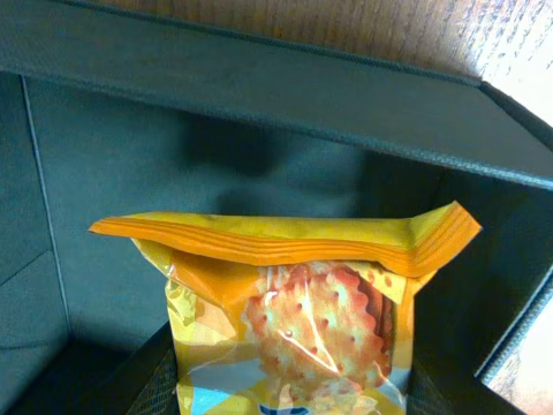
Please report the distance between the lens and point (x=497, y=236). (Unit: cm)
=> Its depth is about 8.8 centimetres.
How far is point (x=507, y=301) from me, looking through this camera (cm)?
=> Maybe 7.8 centimetres.
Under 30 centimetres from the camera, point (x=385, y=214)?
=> yep
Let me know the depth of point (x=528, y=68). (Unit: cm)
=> I'd estimate 12.1 centimetres.
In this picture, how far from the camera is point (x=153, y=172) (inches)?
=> Roughly 6.6 inches.
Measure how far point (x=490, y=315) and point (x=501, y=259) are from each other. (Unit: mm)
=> ~13 millimetres
